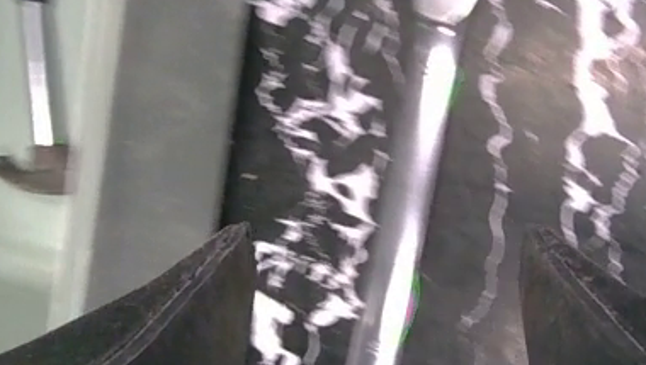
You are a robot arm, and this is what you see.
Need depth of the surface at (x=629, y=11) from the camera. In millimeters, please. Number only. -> 259
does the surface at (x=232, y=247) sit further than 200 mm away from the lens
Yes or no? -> No.
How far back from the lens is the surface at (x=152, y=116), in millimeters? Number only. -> 244
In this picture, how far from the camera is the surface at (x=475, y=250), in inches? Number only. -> 11.2
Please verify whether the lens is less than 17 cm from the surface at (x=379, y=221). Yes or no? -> No.
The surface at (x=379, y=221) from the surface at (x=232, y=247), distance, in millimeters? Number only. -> 167
